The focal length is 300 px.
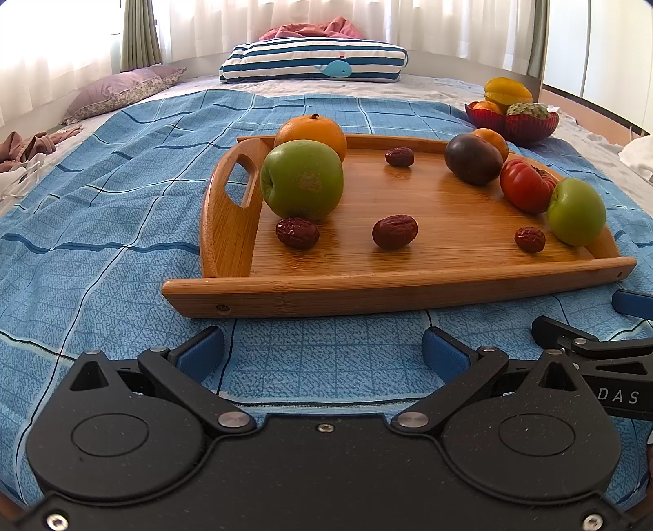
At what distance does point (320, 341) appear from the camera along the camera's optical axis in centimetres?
15.0

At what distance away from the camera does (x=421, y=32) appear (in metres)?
1.27

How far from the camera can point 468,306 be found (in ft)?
0.56

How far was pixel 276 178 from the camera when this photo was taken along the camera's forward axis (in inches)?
7.53

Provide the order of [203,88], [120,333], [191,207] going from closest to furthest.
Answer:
[120,333] < [191,207] < [203,88]

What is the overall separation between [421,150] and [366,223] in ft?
0.63

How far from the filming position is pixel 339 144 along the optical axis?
0.27 m

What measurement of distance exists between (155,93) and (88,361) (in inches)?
60.03

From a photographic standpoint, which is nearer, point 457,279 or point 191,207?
point 457,279

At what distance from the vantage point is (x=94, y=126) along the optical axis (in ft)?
2.35

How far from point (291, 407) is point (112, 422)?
84 millimetres

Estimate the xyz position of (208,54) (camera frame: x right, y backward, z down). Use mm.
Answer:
(-653, -1338, -1139)

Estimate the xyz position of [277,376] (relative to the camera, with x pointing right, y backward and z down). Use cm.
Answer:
(-2.2, -13.3, 5.5)

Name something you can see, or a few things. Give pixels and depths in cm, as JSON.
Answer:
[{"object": "tray", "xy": [408, 281], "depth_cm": 15.2}, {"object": "date", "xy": [297, 233], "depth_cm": 19.1}, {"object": "blue bedspread", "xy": [102, 213], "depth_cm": 23.7}, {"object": "green apple", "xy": [302, 179], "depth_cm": 18.9}]

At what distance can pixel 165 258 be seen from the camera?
0.19m

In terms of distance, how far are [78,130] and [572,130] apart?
168.0 cm

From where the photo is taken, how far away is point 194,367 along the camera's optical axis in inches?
4.05

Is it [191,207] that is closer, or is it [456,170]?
[191,207]
